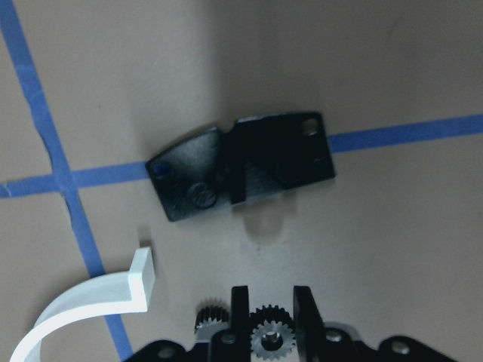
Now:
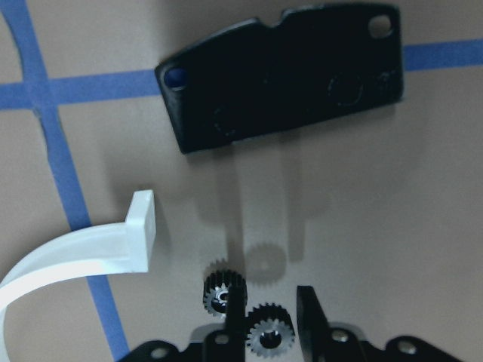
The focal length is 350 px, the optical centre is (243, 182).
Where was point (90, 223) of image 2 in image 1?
[105, 271]
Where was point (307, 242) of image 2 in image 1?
[276, 283]
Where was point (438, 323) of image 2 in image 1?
hidden
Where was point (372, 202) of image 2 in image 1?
[326, 250]
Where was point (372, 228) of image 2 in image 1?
[329, 271]
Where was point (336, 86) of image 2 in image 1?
[281, 169]
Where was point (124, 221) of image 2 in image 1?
[128, 271]
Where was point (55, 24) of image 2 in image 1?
[74, 134]
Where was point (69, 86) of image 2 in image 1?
[86, 175]
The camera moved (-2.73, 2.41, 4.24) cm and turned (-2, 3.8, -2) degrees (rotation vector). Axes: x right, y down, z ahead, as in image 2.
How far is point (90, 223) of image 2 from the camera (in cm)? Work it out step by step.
In image 1: (105, 271)
Lens distortion: small
Corrected for the turn = (105, 271) rotated by (2, -3.8, 2) degrees = (76, 255)
Parallax in y = 255 - 223 = 32 px
Pixels from centre = 255 - 182 = 73 px
Depth = (focal length · move down - pixels from centre · move ahead) / parallax = (350 · 2.41 - 73 · 4.24) / 32 = (843.5 - 309.52) / 32 = 533.98 / 32 = 16.7 cm
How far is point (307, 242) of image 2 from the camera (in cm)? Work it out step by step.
In image 1: (276, 283)
Lens distortion: small
Corrected for the turn = (276, 283) rotated by (2, -3.8, 2) degrees = (249, 270)
Parallax in x = 249 - 307 = -58 px
Pixels from centre = 249 - 243 = 6 px
Depth = (focal length · move right - pixels from centre · move ahead) / parallax = (350 · (-2.73) - 6 · 4.24) / (-58) = (-955.5 - 25.44) / (-58) = -980.94 / (-58) = 16.9 cm
